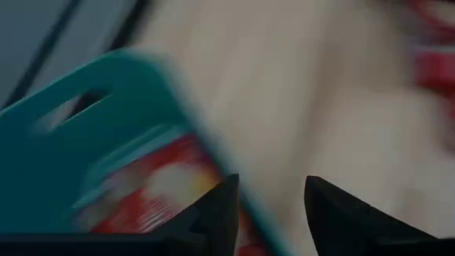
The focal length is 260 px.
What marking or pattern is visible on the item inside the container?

Blurred red and pale patches

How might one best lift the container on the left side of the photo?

It would be advisable to grip it by the handle opening in its rim and keep it level so that its contents do not spill.

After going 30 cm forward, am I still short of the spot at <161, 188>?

no

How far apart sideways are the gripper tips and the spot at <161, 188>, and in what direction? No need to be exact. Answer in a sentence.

Compared with the fingertips, the spot at <161, 188> sits off to the side by 11 cm to the left.

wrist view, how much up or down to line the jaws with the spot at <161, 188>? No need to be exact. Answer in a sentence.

In the end effector frame, the vertical misalignment between the approach axis and the spot at <161, 188> is 8 cm down.

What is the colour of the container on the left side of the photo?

The container is teal.

